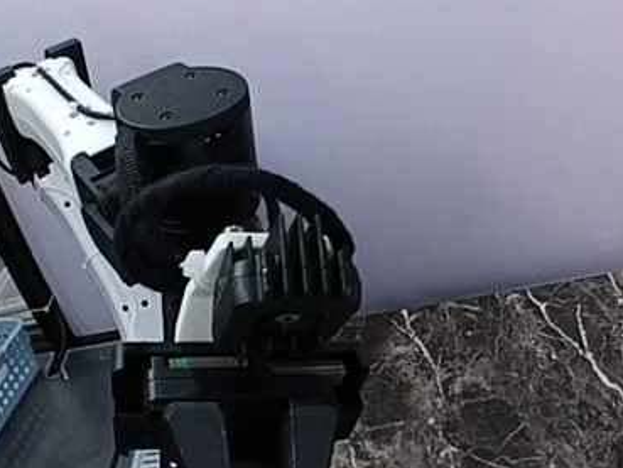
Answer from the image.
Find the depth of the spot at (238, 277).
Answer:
~6in
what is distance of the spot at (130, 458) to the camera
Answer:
~23in
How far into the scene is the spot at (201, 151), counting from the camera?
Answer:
~9in
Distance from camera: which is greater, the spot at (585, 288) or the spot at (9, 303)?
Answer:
the spot at (9, 303)
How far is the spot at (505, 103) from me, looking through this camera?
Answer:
~25in
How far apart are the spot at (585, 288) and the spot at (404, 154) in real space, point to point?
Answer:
~11in
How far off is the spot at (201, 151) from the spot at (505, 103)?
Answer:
~20in
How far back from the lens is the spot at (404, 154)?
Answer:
~26in
